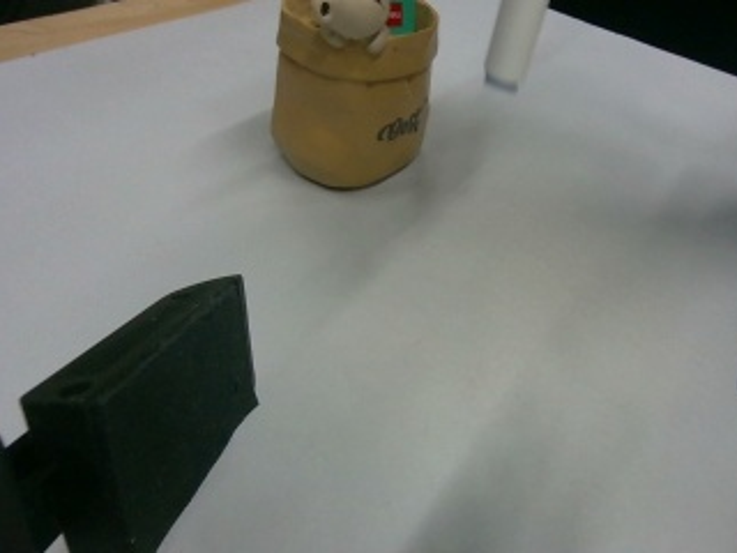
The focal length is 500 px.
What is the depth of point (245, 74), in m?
0.329
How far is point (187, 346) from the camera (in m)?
0.067
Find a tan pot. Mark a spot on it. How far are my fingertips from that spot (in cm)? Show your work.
Where the fingertips would meet: pixel (494, 305), depth ~ 11.2 cm
Tan pot: pixel (353, 95), depth ~ 22.5 cm
Ahead = object depth - fingertip depth = 22.5 - 11.2 = 11.3 cm
Right of the fingertips ~ -5.3 cm
Down from the fingertips ~ -8.8 cm
Straight-line distance = sqrt(ahead**2 + right**2 + down**2) = sqrt(11.3**2 + (-5.3)**2 + (-8.8)**2) = 15.3 cm
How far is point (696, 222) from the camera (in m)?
0.292
